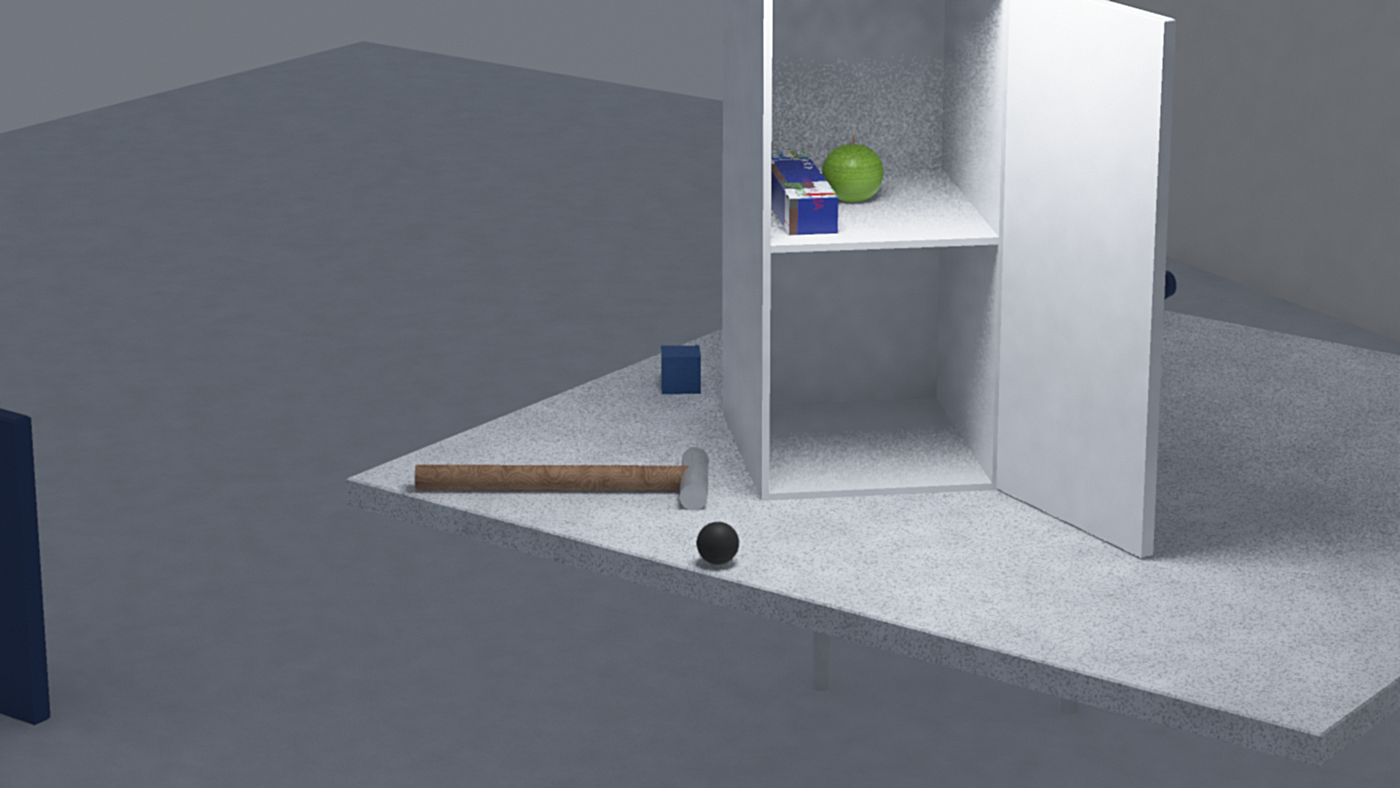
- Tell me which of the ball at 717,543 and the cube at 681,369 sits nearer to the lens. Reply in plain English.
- In this photo, of the ball at 717,543 and the cube at 681,369, the one closer to the camera is the ball.
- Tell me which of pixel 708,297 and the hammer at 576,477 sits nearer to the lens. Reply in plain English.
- In this photo, of pixel 708,297 and the hammer at 576,477, the one closer to the camera is the hammer at 576,477.
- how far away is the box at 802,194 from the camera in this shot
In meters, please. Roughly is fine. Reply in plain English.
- In this image, the depth of the box at 802,194 is roughly 3.2 m.
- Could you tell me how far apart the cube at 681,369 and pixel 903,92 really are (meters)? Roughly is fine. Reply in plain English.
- The distance of the cube at 681,369 from pixel 903,92 is about 0.4 m.
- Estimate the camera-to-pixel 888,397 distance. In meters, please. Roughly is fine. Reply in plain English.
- Seen from the camera, pixel 888,397 lies at a depth of 3.6 m.
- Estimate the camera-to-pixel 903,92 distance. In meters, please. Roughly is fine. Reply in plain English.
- The range from the camera to pixel 903,92 is 3.5 m.
